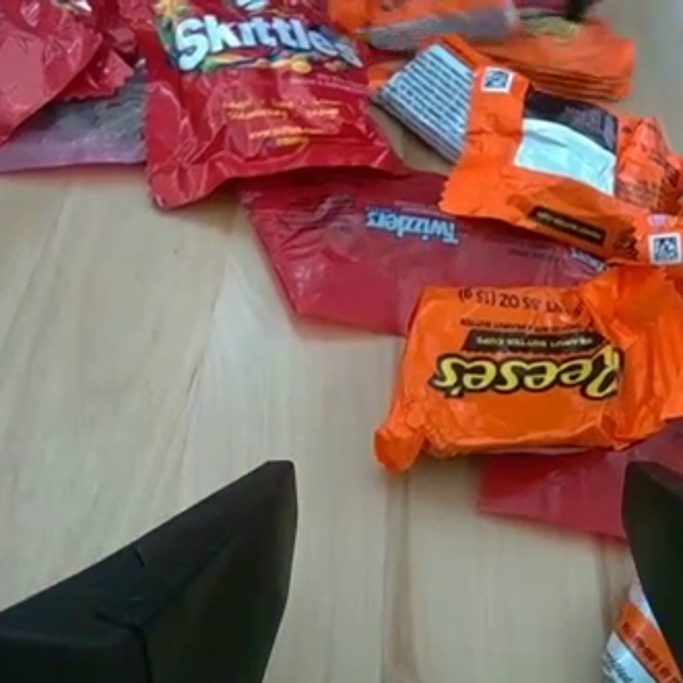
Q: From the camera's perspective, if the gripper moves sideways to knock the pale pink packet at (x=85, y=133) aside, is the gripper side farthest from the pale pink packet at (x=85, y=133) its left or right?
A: right
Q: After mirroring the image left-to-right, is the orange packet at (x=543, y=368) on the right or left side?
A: left
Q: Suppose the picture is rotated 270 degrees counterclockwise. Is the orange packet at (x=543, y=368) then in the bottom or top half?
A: bottom
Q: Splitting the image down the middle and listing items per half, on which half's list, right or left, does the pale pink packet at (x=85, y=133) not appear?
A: right
